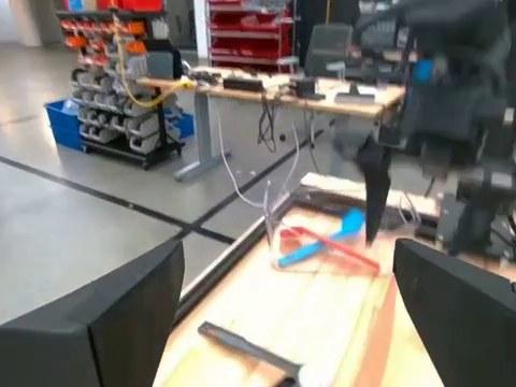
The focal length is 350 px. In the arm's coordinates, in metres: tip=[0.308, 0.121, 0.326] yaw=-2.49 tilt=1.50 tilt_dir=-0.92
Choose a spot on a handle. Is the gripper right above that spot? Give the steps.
Handle: pixel (211, 331)
Spot straight below the gripper: below the image
Gap right in the image ≈ -0.075 m
Gap up in the image ≈ 0.276 m
Image right, in the arm's axes = (cos(yaw), sin(yaw)) = (cos(-2.49), sin(-2.49)) = (-0.795, -0.606)
Image up, in the arm's axes = (-sin(yaw), cos(yaw)) = (0.606, -0.795)
Move = gap right × image right + gap up × image up = -0.075 × (-0.795, -0.606) + 0.276 × (0.606, -0.795) = (0.227, -0.174) m
Target = tip + move = (0.308, 0.121) + (0.227, -0.174) = (0.535, -0.053) m
Distance to move = √(0.227² + (-0.174)²) = 0.286 m
Lined up (within 0.02 m)? 0.286 ≥ 0.02, so no
